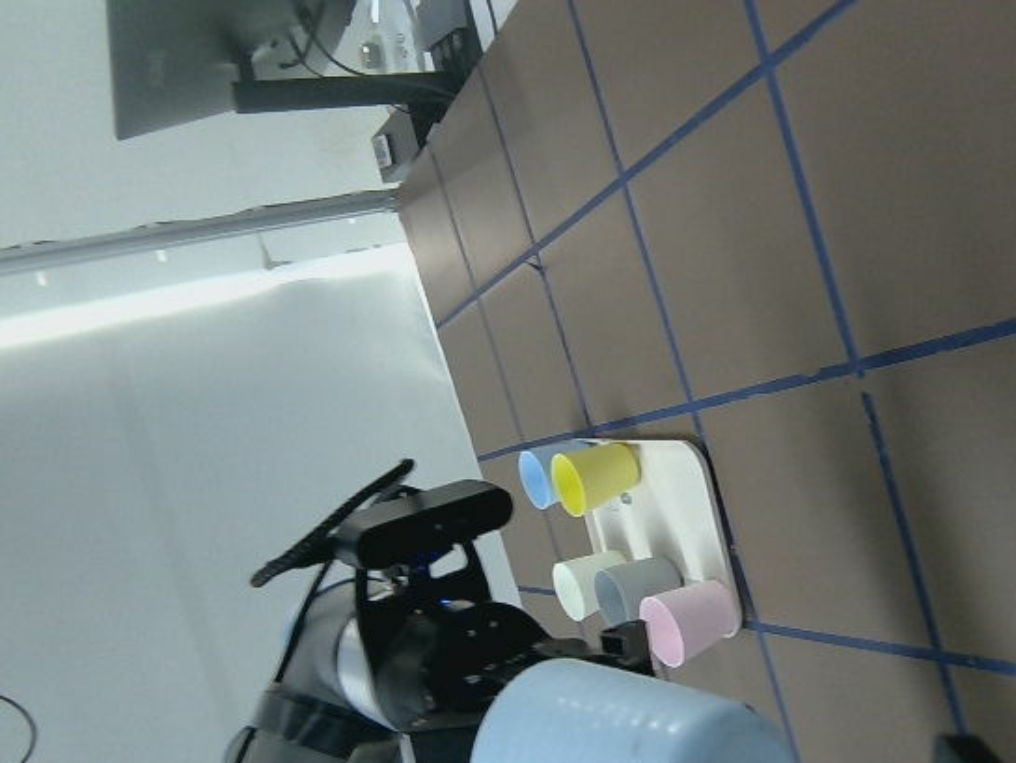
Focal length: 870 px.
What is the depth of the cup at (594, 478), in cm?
102.4
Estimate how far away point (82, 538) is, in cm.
230.7
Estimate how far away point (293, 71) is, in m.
1.26
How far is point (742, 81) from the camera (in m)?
0.69
